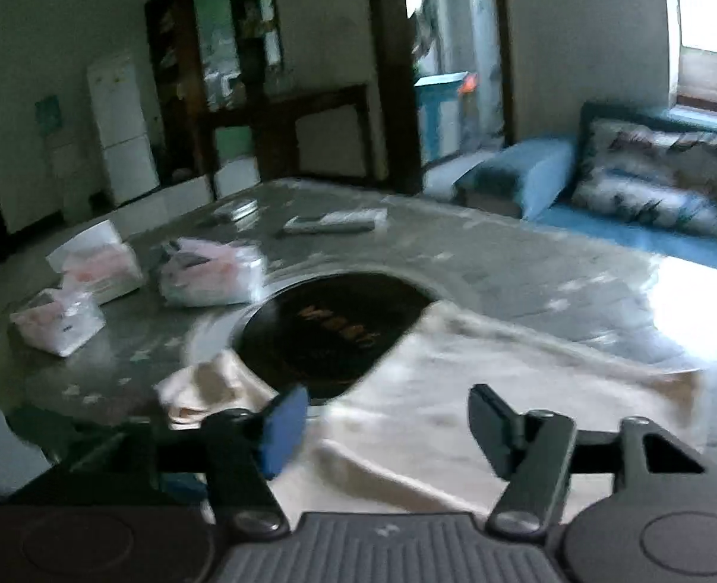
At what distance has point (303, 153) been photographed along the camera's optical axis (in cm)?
303.8

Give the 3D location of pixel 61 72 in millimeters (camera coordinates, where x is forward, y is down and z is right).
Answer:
(3338, -2188, -3066)

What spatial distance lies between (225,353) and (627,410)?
362 millimetres

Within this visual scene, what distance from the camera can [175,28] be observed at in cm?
367.9

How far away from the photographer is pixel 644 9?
4.197ft

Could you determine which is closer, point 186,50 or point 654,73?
point 654,73

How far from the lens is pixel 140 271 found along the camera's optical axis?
68.0 cm

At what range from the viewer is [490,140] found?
4046 millimetres

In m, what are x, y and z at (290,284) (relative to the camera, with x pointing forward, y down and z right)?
(0.573, -0.009, -0.089)

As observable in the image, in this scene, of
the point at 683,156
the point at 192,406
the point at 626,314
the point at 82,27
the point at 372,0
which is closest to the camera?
the point at 192,406

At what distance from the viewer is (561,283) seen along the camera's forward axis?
0.481 m

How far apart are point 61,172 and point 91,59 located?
3.986ft

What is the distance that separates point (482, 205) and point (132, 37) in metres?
4.425

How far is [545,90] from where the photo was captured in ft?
5.847

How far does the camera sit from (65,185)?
12.335 feet

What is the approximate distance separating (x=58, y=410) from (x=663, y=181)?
184.7 centimetres

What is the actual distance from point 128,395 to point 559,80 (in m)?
2.043

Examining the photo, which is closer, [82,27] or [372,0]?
[372,0]

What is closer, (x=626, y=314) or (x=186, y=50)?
(x=626, y=314)

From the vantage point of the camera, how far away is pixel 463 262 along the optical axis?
55.8 cm

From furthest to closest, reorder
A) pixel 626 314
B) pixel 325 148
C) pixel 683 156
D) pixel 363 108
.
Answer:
1. pixel 325 148
2. pixel 363 108
3. pixel 683 156
4. pixel 626 314

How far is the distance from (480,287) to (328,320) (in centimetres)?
17.9

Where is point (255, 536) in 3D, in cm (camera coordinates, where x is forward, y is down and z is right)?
(5.3, 3.3, -1.5)
